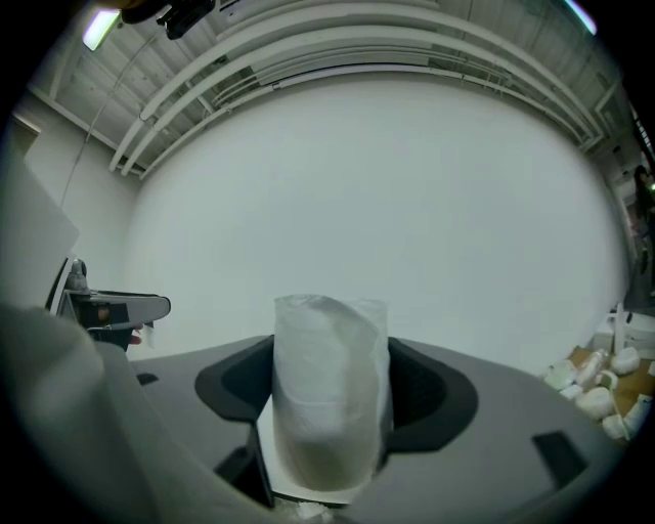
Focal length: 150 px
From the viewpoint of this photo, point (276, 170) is 0.547 meters away.
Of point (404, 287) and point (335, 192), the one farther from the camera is point (335, 192).
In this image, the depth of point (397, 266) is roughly 0.405 meters.
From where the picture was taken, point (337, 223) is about 0.457 meters away.
